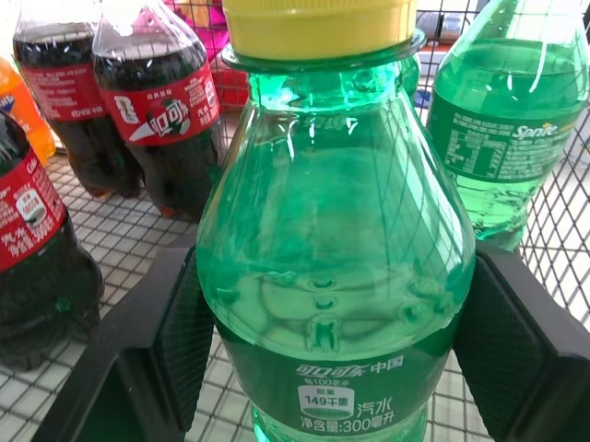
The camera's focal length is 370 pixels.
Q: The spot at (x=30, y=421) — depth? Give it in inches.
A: 6.5 in.
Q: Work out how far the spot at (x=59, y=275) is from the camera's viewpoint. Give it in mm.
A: 165 mm.
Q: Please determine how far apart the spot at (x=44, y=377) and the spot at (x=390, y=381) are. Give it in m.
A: 0.187 m.
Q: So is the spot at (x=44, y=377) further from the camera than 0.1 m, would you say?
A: Yes.
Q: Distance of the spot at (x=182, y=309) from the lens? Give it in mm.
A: 66 mm.
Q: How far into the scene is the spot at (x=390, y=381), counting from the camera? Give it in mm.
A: 68 mm.
